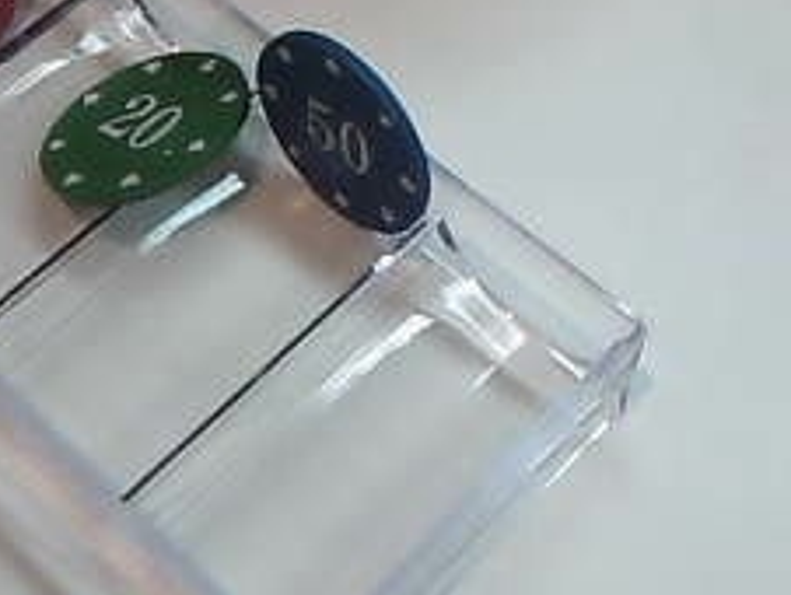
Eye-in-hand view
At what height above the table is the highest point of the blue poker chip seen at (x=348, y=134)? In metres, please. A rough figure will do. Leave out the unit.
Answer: 0.04
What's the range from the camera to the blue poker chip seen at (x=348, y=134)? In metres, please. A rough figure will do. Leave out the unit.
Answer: 0.26
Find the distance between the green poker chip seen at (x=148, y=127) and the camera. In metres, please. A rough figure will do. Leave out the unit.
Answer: 0.27
